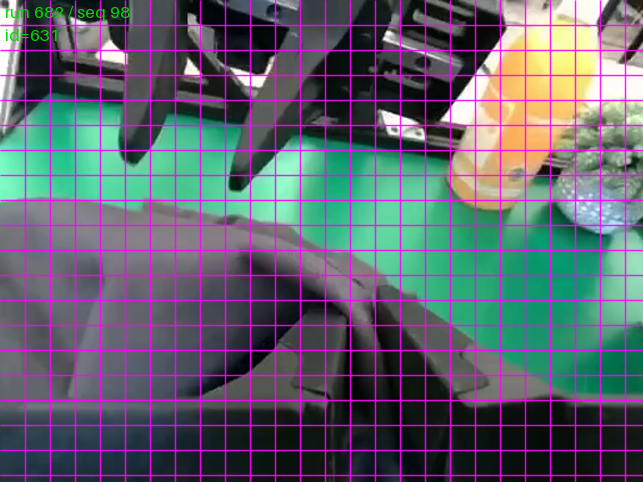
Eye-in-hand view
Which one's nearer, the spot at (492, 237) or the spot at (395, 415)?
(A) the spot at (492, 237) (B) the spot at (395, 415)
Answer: B
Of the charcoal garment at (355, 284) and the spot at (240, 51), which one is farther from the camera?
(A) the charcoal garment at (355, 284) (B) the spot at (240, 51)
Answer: B
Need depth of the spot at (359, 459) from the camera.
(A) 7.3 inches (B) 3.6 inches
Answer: B
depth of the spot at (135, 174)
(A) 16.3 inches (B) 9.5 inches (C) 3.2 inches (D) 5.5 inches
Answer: A
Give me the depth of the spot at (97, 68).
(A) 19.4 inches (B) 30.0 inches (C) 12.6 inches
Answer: A
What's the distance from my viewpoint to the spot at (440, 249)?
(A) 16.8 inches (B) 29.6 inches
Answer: A
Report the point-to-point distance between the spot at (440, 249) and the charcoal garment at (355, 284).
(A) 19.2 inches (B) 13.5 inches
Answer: B
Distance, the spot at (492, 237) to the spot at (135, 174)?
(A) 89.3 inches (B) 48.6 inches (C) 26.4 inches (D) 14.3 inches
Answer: D
